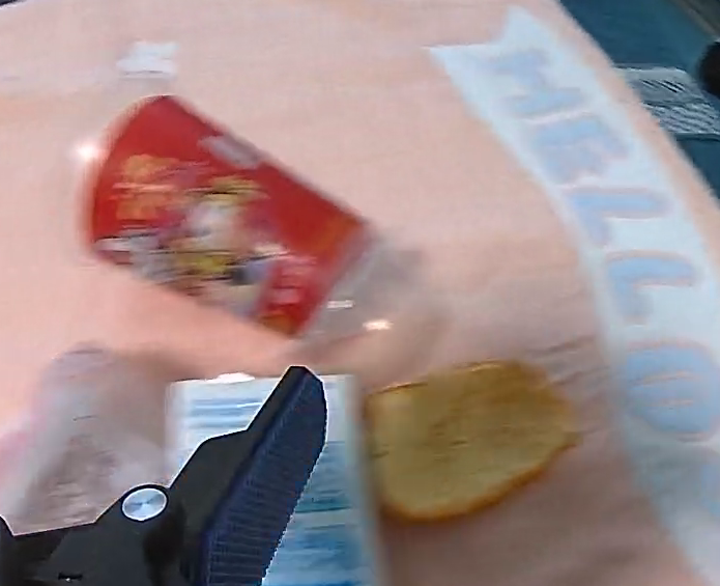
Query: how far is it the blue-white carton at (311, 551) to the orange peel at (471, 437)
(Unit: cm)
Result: 7.7 cm
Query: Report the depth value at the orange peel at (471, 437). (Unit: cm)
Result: 23.3 cm
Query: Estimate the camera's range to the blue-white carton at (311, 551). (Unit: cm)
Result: 19.1 cm
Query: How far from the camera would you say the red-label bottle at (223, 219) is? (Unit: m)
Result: 0.229 m
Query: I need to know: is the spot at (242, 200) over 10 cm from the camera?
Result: yes
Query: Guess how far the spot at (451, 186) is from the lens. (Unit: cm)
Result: 32.4 cm
